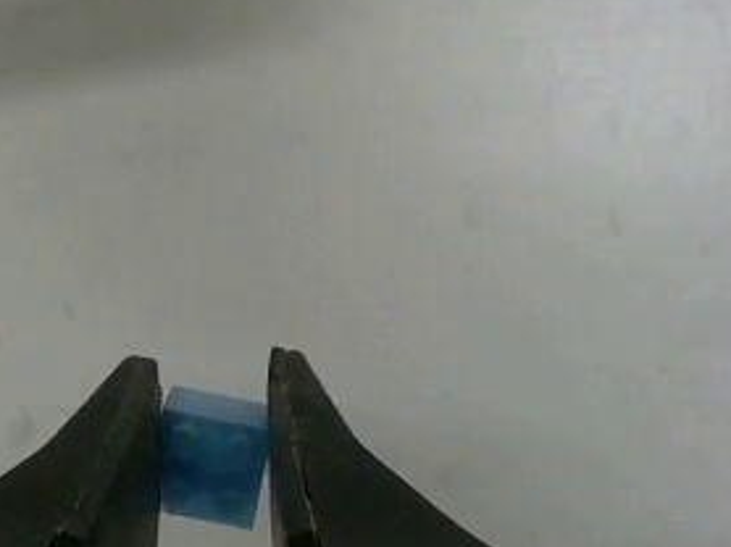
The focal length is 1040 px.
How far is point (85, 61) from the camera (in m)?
0.272
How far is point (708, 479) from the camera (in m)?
0.234
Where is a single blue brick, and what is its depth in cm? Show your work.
Location: (214, 461)
Opposite edges: (199, 518), (222, 394)
Size in the image = √((222 − 199)² + (518 − 394)²) = 126 px
Real size ≈ 1.7 cm
Depth = focal length × real size ÷ size in the image = 1040 × 1.7 ÷ 126 = 14.0 cm
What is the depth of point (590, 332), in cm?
24.1
